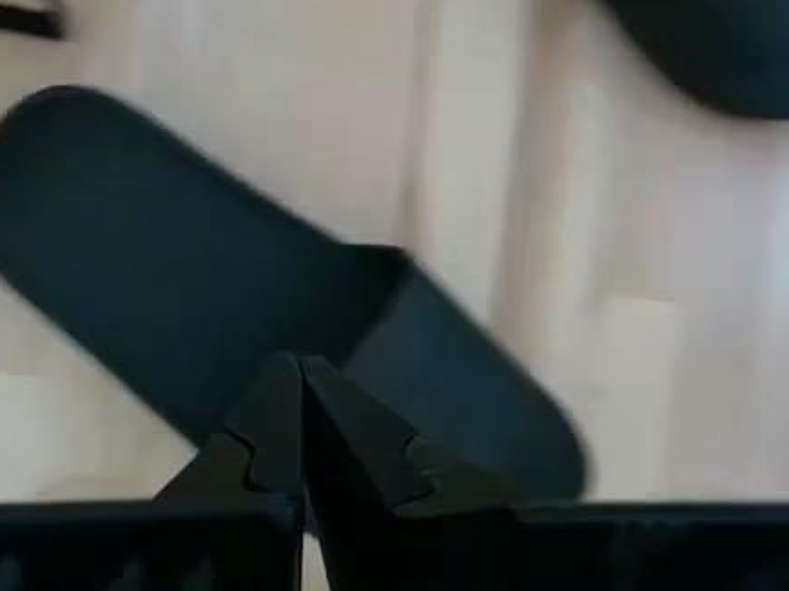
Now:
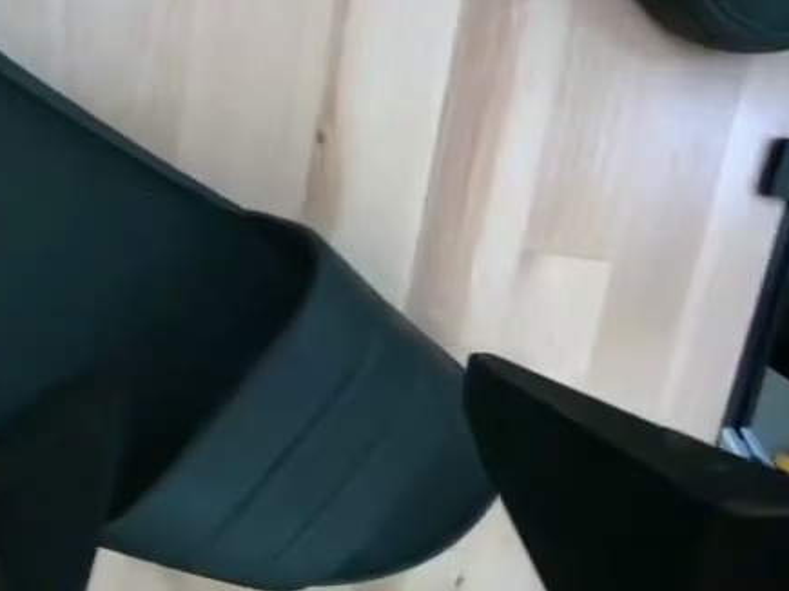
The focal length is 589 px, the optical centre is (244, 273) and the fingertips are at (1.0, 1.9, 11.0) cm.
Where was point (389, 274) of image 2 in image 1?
[468, 300]
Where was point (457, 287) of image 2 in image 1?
[531, 313]
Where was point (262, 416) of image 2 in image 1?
[370, 382]
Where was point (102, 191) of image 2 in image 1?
[241, 230]
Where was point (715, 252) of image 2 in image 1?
[781, 299]
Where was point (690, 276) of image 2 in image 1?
[759, 320]
